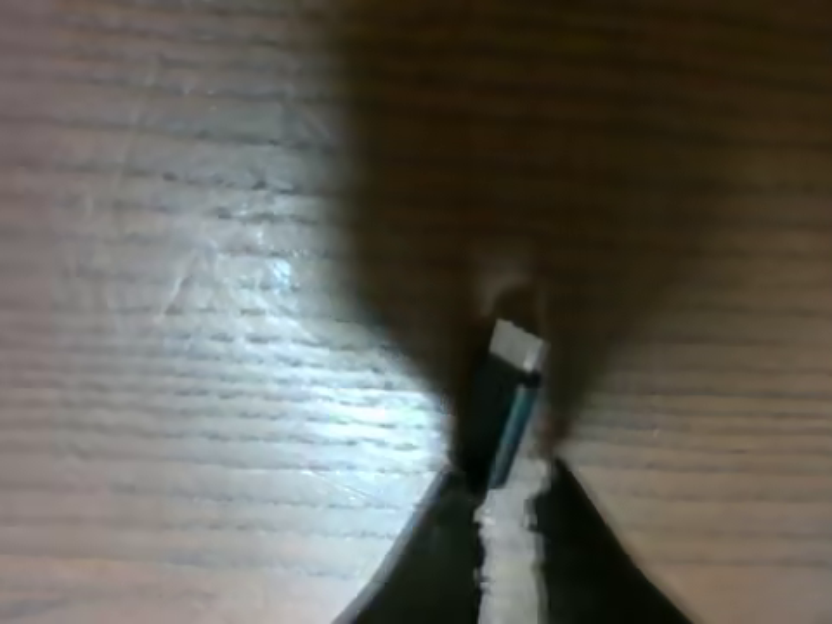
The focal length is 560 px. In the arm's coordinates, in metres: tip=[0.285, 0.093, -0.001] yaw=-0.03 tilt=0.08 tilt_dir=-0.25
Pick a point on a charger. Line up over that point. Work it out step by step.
Charger: at (512, 408)
Spot straight below the gripper: (487, 492)
Error right in the image ≈ 0.003 m
Error up in the image ≈ 0.019 m
Image right, in the arm's axes = (cos(yaw), sin(yaw)) = (cos(-0.03), sin(-0.03)) = (1.000, -0.030)
Image up, in the arm's axes = (-sin(yaw), cos(yaw)) = (0.030, 1.000)
Move = error right · image right + error up · image up = 0.003 · (1.000, -0.030) + 0.019 · (0.030, 1.000) = (0.004, 0.019) m
New position = tip + move = (0.285, 0.093) + (0.004, 0.019) = (0.289, 0.112) m
Length of the move = √(0.004² + 0.019²) = 0.019 m
Lined up before the move (within 0.02 m)? 0.019 < 0.02, so yes
